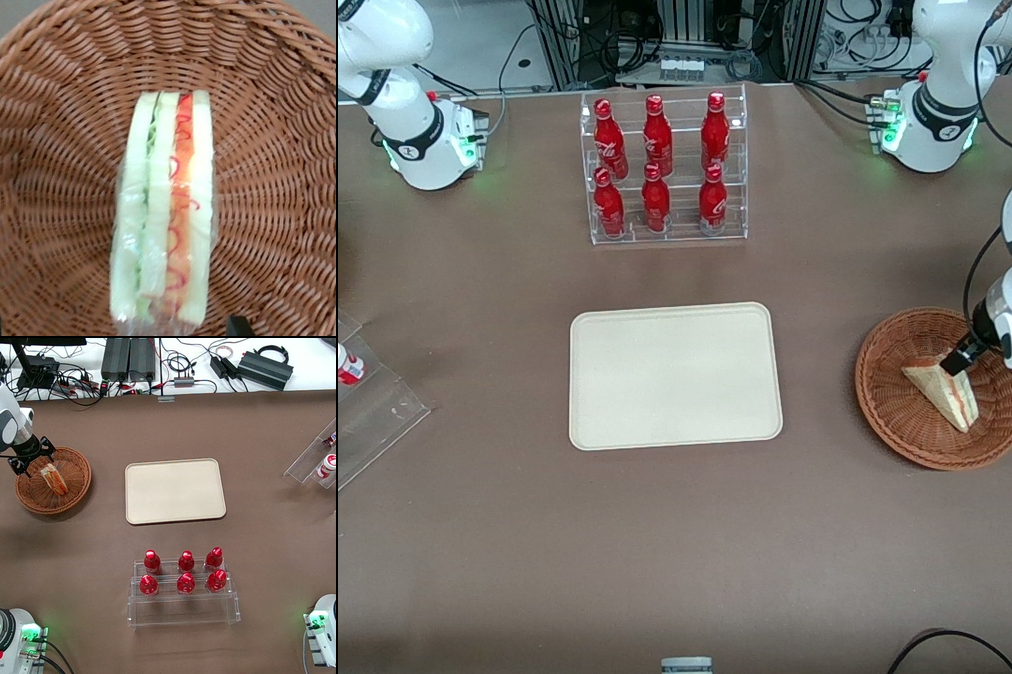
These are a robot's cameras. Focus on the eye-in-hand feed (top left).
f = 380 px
### For alignment with the wicker basket at <25, 204>, what lateral step should the arm take?
A) 8 cm to the right
B) 8 cm to the left
B

### From the wrist camera view, how far is the sandwich at <162, 219> from the fingertips?
A) 12 cm
B) 1 cm
C) 3 cm
D) 6 cm
D

### by how far is the wicker basket at <25, 204> above or below the gripper axis in the wrist cam image
A) 3 cm up
B) 3 cm down
A

### Where along the depth axis is the wicker basket at <25, 204>, counting from the camera?
A) 55 cm
B) 104 cm
C) 29 cm
C

